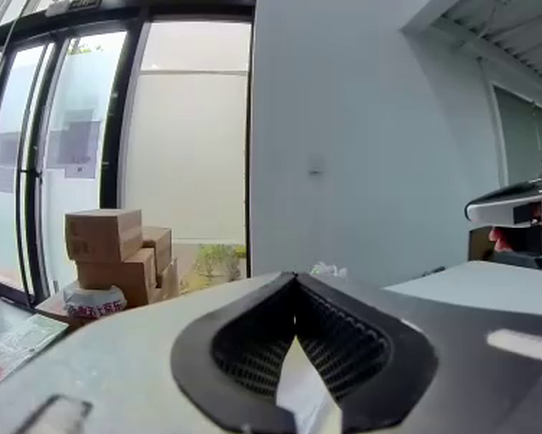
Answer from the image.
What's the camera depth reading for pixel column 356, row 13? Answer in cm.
Pixel column 356, row 13 lies at roughly 109.1 centimetres from the camera.
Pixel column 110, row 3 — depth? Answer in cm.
The distance between the lens and pixel column 110, row 3 is 103.8 centimetres.
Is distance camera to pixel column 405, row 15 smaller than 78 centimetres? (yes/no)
No.
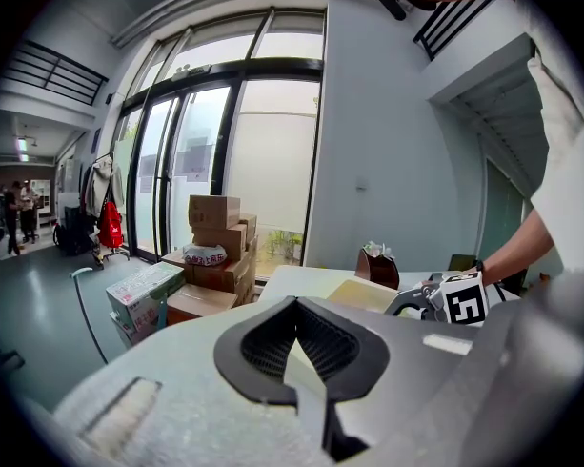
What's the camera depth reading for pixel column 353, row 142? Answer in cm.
Pixel column 353, row 142 lies at roughly 98.2 centimetres from the camera.
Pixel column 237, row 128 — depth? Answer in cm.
The distance between the lens and pixel column 237, row 128 is 126.6 centimetres.
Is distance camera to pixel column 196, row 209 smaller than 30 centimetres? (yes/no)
No.
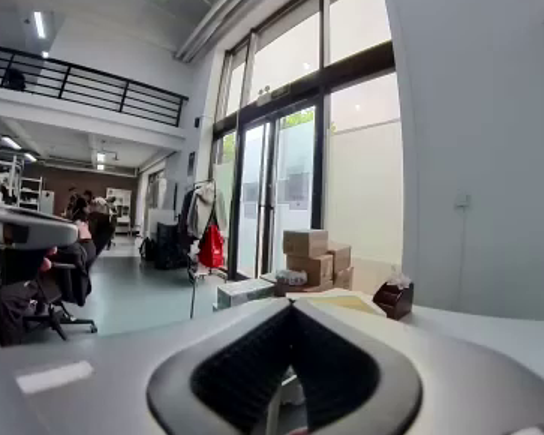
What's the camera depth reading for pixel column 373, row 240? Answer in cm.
Pixel column 373, row 240 lies at roughly 182.9 centimetres from the camera.
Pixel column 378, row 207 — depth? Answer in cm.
The distance between the lens and pixel column 378, row 207 is 180.0 centimetres.
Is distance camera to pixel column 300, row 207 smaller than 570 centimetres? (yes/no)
Yes.
